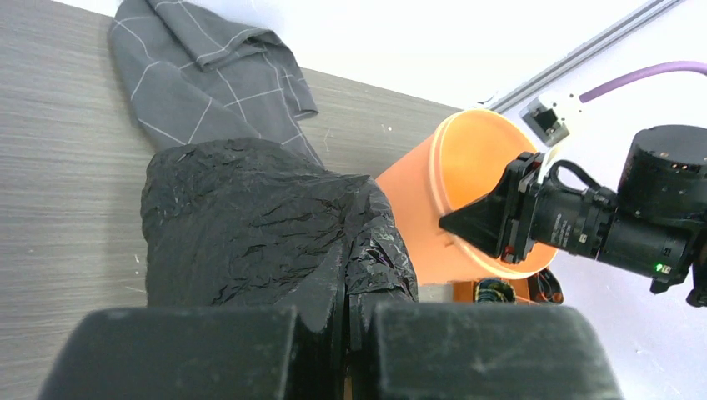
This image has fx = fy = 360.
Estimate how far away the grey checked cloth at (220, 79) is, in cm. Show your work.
Actual size ≈ 30.2 cm
Edges: (118, 70), (308, 88)
Size in the image = √((308 − 118)² + (88 − 70)²) = 191 px
Depth = focal length × actual size / size in the image = 360 × 30.2 / 191 = 56.9 cm
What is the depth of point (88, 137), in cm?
46.0
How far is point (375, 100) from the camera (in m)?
0.785
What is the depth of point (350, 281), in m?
0.097
